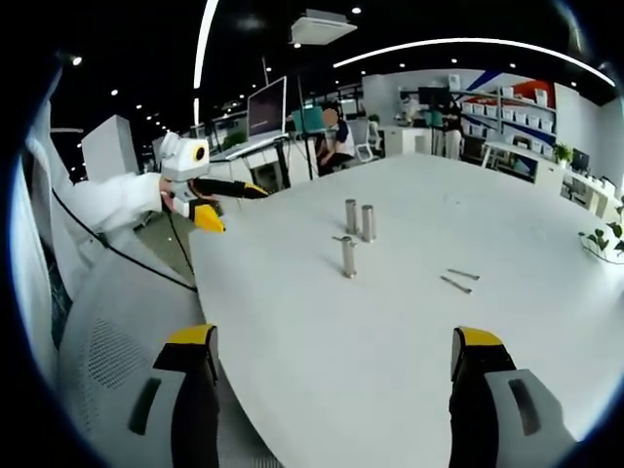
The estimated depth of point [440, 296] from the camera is 23.4 centimetres.
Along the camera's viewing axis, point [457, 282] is 24.6 centimetres out.
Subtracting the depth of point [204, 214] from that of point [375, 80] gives 407.3 centimetres.
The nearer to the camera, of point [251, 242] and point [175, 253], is point [251, 242].
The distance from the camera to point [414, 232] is 36.6 centimetres.
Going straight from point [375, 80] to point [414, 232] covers 595.0 centimetres.
